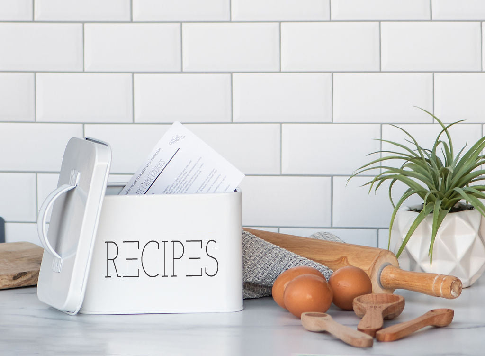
How far from the camera would you say the white recipe tin is? Tell me briefly.
It's about 0.838 m away.

Tell me the distance from the viewpoint to the recipe tin lid. Tell me briefly.
The depth is 0.827 m.

closer one? the wooden measuring spoon at pixel x=416, y=324 / the wooden rolling pin
Tell me briefly.
The wooden measuring spoon is closer.

Estimate the distance between the camera and the recipe card. Tell me briefly.
About 0.866 m from the camera.

How far is the point at x=137, y=217 from where the picture was taken? Tell me briefly.
Its depth is about 0.838 m.

Find which of the gray woven kitchen towel and the point at x=46, y=1 lies farther from the camera. Tell me briefly.
The point at x=46, y=1 is the more distant one.

